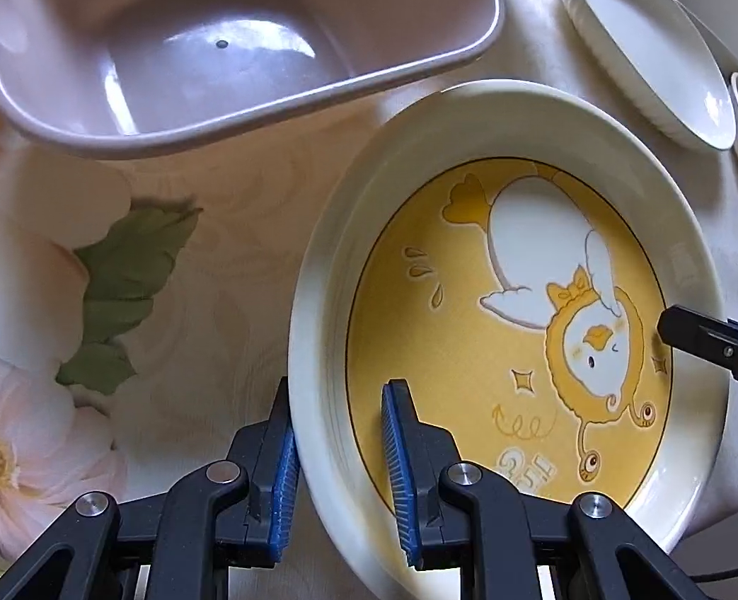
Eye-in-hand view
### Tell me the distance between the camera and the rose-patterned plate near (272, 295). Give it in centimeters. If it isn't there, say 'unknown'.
unknown

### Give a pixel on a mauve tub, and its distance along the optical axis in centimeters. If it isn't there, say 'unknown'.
(232, 11), 14.6 cm

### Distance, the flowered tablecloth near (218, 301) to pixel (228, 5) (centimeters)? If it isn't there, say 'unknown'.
12.7

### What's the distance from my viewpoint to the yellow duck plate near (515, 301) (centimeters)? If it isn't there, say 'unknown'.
15.4

